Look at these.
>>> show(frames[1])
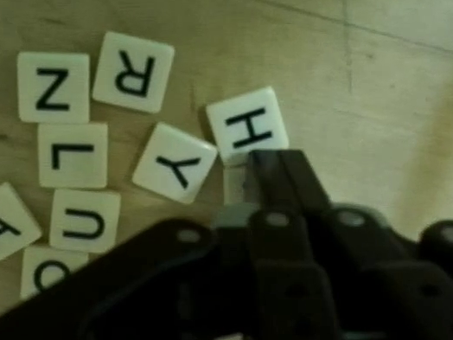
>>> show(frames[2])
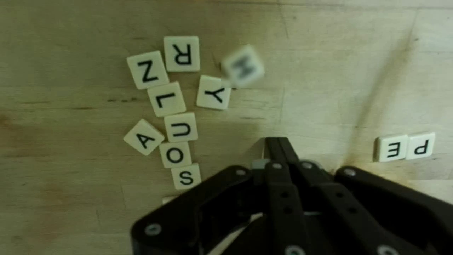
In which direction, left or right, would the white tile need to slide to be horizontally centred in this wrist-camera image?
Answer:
right
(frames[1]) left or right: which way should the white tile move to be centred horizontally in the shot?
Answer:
right
